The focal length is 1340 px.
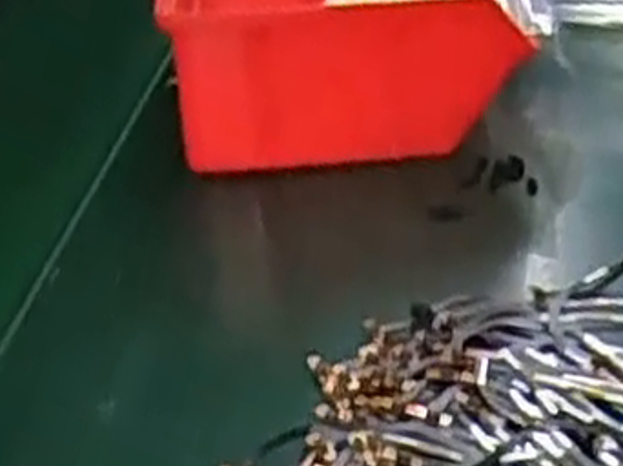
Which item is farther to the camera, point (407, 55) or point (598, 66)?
point (598, 66)

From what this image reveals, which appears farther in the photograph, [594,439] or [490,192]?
[490,192]

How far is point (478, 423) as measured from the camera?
368 mm

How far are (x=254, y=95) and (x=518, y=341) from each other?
0.137 metres

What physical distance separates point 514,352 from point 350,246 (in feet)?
0.302

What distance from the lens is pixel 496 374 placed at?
0.382 m

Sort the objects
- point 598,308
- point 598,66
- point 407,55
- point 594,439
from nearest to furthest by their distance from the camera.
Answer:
point 594,439 < point 598,308 < point 407,55 < point 598,66

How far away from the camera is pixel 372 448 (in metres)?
0.361

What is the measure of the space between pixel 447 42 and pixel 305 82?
5.1 cm

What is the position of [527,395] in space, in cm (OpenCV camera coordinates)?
(6.0, 4.6, 37.5)

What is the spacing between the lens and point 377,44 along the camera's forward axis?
1.499ft

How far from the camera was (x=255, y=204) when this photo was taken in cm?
48.8

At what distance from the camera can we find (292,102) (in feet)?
1.549

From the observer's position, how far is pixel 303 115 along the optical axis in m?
0.475

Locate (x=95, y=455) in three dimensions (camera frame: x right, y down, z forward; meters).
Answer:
(-0.059, 0.061, 0.370)

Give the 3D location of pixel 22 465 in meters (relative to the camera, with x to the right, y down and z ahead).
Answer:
(-0.079, 0.063, 0.370)

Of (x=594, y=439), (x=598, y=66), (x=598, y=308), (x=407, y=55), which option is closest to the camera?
(x=594, y=439)

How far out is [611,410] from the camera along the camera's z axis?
1.193 ft

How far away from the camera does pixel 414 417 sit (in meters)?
0.371

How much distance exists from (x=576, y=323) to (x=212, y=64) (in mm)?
157

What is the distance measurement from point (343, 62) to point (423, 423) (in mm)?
146

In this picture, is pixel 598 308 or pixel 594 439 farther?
pixel 598 308

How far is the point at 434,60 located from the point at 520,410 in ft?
0.470
